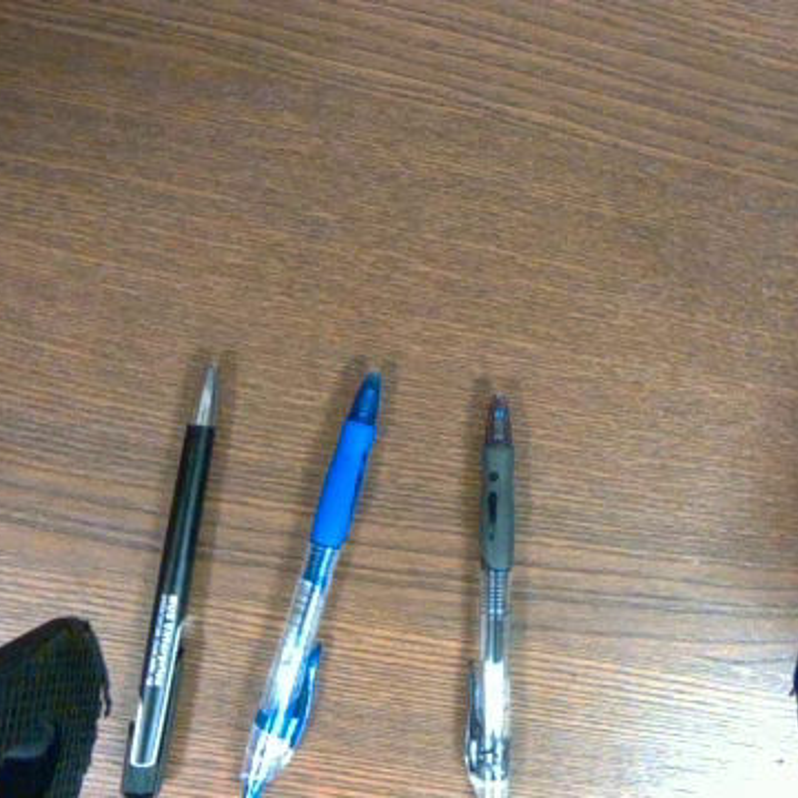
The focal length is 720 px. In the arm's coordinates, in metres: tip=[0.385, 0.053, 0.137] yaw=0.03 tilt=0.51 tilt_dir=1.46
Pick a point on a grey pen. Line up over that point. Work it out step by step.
Grey pen: at (488, 730)
Spot straight below the gripper: (425, 522)
Error right in the picture ~ 0.021 m
Error up in the picture ~ -0.067 m
Picture right, in the arm's axes = (cos(yaw), sin(yaw)) = (cos(0.03), sin(0.03)) = (1.000, 0.030)
Picture up, in the arm's axes = (-sin(yaw), cos(yaw)) = (-0.030, 1.000)
Move = error right * picture right + error up * picture up = 0.021 * (1.000, 0.030) + (-0.067) * (-0.030, 1.000) = (0.023, -0.066) m
New position = tip + move = (0.385, 0.053) + (0.023, -0.066) = (0.408, -0.013) m
Length of the move = sqrt(0.023**2 + (-0.066)**2) = 0.070 m
Lined up before the move (within 0.02 m)? 0.070 >= 0.02, so no
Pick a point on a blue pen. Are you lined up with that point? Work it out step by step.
Blue pen: at (287, 706)
Spot straight below the gripper: (425, 522)
Error right in the picture ~ -0.043 m
Error up in the picture ~ -0.057 m
Picture right, in the arm's axes = (cos(yaw), sin(yaw)) = (cos(0.03), sin(0.03)) = (1.000, 0.030)
Picture up, in the arm's axes = (-sin(yaw), cos(yaw)) = (-0.030, 1.000)
Move = error right * picture right + error up * picture up = -0.043 * (1.000, 0.030) + (-0.057) * (-0.030, 1.000) = (-0.041, -0.058) m
New position = tip + move = (0.385, 0.053) + (-0.041, -0.058) = (0.344, -0.005) m
Length of the move = sqrt((-0.041)**2 + (-0.058)**2) = 0.071 m
Lined up (within 0.02 m)? 0.071 >= 0.02, so no
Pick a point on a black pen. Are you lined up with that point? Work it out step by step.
Black pen: at (162, 668)
Spot straight below the gripper: (425, 522)
Error right in the picture ~ -0.081 m
Error up in the picture ~ -0.044 m
Picture right, in the arm's axes = (cos(yaw), sin(yaw)) = (cos(0.03), sin(0.03)) = (1.000, 0.030)
Picture up, in the arm's axes = (-sin(yaw), cos(yaw)) = (-0.030, 1.000)
Move = error right * picture right + error up * picture up = -0.081 * (1.000, 0.030) + (-0.044) * (-0.030, 1.000) = (-0.080, -0.046) m
New position = tip + move = (0.385, 0.053) + (-0.080, -0.046) = (0.305, 0.007) m
Length of the move = sqrt((-0.080)**2 + (-0.046)**2) = 0.092 m
Lined up (within 0.02 m)? 0.092 >= 0.02, so no
